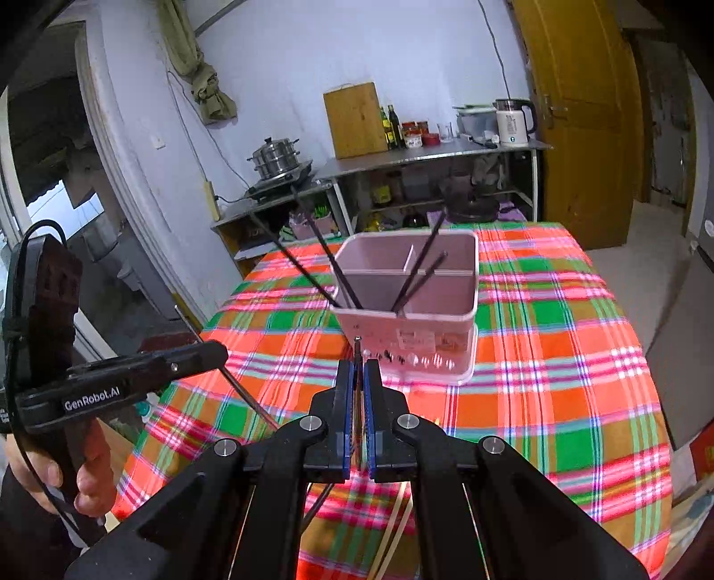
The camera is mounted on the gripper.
[request] What's the distance to point (306,128) from the camera position?
[reply] 1.4 meters
[request] How far away from the viewer does point (576,211) sit?
[reply] 1.2 meters
[request] Can you tell if point (444,73) is more than 2.4 meters away from the camera?
[reply] Nope
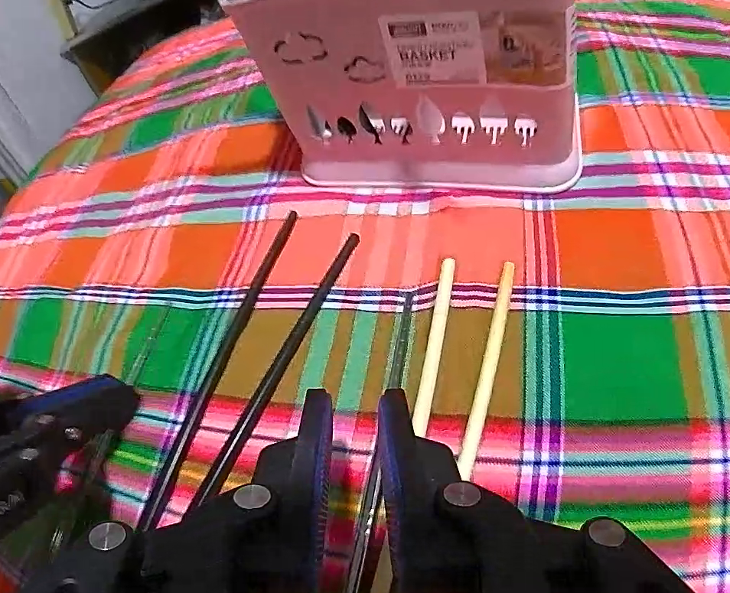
[request] What's the distance to point (401,432) from the camera position?
[reply] 0.1 meters
[request] How far away from the viewer does point (334,125) sit?
[reply] 0.2 meters
[request] Can you tell if point (313,384) is more than 0.1 meters away from the camera?
[reply] Yep
